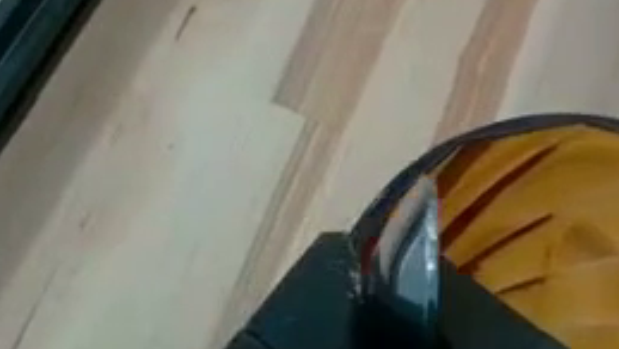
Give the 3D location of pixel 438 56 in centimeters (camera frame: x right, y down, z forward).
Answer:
(4.5, -4.1, 26.9)

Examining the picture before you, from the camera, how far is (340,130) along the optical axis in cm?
25.7

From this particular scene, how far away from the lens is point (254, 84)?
26.2 cm

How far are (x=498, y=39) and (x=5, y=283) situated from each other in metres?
0.182

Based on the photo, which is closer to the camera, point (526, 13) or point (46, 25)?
point (46, 25)

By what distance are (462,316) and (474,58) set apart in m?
0.202

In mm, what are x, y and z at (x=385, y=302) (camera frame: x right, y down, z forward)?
(9, 15, 91)

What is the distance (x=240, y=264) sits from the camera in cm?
24.0

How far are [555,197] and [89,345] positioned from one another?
0.486 ft

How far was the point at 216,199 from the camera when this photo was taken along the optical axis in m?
0.247

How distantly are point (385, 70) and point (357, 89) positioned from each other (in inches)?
0.50

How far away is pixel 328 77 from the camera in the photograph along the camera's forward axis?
264mm

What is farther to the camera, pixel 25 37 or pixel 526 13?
pixel 526 13

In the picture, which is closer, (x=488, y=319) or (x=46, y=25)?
(x=488, y=319)

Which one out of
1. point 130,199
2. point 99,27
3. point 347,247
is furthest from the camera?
point 99,27

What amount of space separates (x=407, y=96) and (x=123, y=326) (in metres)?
0.118

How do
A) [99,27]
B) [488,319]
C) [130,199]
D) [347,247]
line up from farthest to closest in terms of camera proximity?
[99,27], [130,199], [347,247], [488,319]

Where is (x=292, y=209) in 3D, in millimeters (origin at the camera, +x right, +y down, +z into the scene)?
(-5, 11, 247)

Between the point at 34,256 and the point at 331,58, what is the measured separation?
0.116m

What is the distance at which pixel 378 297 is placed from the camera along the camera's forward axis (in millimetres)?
90

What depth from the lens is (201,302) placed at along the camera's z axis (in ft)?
0.771

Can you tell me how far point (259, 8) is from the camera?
0.897 feet

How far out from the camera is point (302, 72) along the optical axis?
0.868ft
